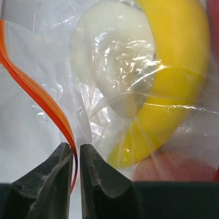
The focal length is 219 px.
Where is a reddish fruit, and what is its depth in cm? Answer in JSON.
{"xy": [175, 169], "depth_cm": 18.3}
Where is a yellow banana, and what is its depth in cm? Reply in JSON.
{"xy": [175, 76], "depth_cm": 14.6}
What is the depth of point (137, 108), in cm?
17.6
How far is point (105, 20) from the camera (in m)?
0.178
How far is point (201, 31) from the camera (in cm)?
13.4
